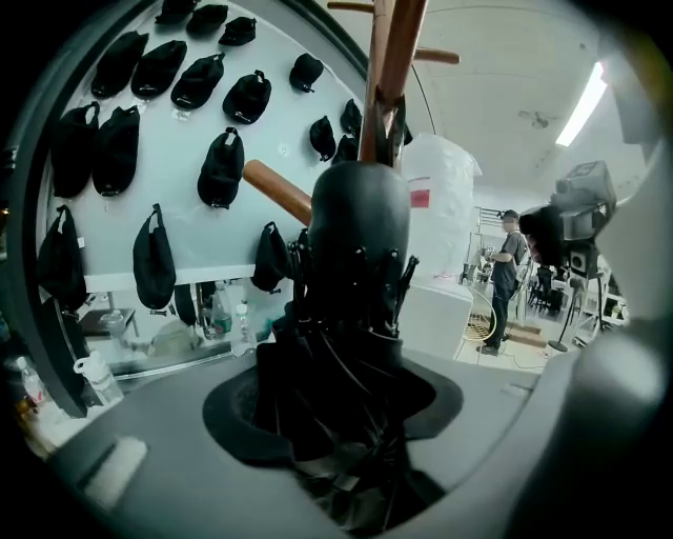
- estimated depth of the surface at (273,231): 59.0cm
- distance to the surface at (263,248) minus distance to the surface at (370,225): 46.9cm
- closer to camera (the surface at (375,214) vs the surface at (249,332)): The surface at (375,214)
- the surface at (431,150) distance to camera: 39.0cm
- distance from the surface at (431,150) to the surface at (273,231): 62.6cm
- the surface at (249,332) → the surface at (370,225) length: 58.2cm
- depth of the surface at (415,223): 44.4cm
